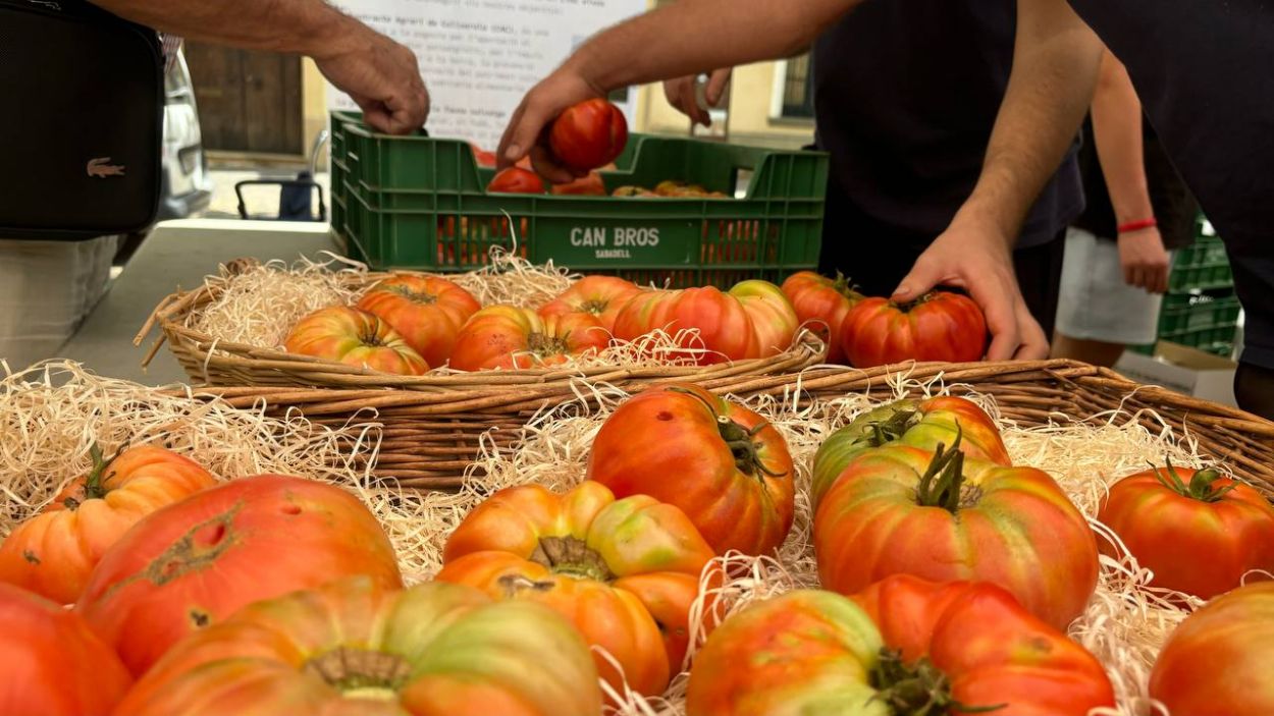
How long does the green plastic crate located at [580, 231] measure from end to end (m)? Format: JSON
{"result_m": 0.55}
